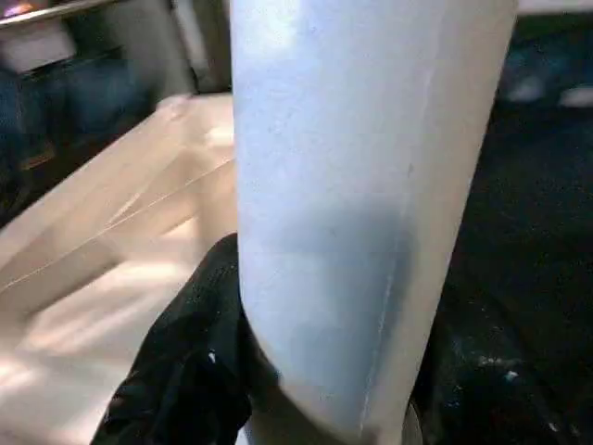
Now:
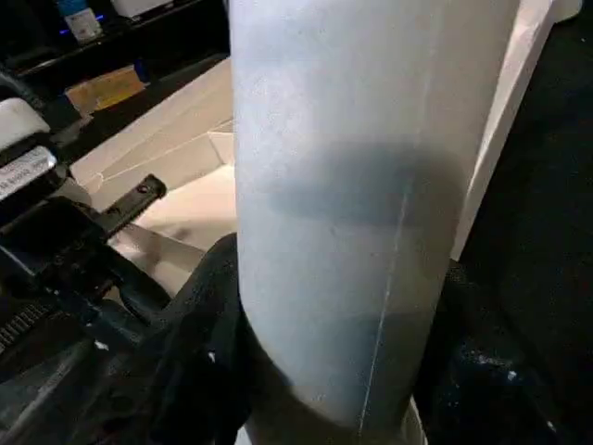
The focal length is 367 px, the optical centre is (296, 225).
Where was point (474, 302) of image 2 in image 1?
on the gripper
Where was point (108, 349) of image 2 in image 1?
out of view
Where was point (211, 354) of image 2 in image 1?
on the gripper
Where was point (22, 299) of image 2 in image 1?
out of view
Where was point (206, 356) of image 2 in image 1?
on the gripper
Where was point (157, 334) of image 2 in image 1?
on the gripper
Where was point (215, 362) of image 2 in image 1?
on the gripper
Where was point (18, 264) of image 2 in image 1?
out of view
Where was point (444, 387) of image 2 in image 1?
on the gripper
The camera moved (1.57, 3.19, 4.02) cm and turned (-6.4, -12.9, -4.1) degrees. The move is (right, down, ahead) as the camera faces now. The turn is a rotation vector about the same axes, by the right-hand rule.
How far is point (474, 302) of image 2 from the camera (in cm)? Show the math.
Match in image 1: it moves with the camera, so can't triangulate
Depth by eye ≈ 7.2 cm
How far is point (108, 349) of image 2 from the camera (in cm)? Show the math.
Match in image 1: out of view, so can't triangulate
Depth by eye ≈ 19.1 cm
